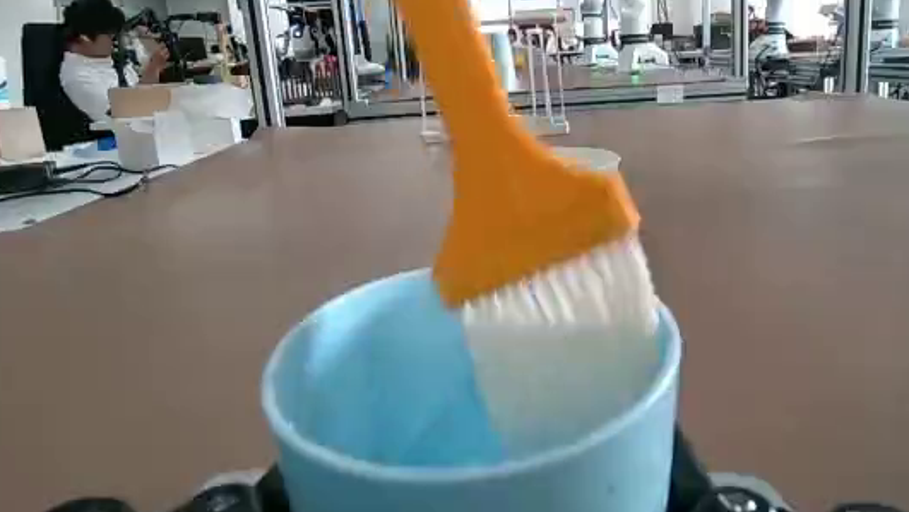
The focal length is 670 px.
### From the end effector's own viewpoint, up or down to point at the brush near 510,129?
Move up in the image.

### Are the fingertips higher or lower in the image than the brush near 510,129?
In the image, the fingertips appear lower than the brush near 510,129.

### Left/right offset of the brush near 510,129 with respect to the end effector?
Something like 0.004 m right.

